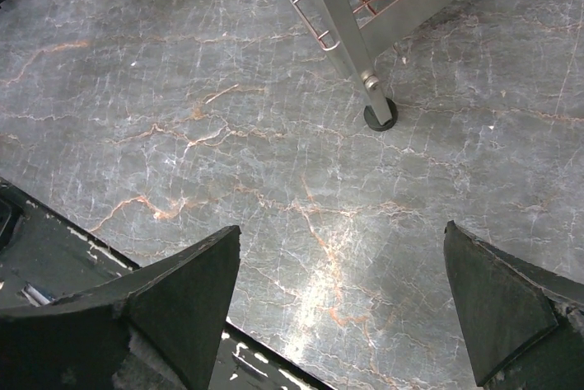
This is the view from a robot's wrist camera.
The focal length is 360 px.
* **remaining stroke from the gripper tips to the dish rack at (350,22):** 2.7 in
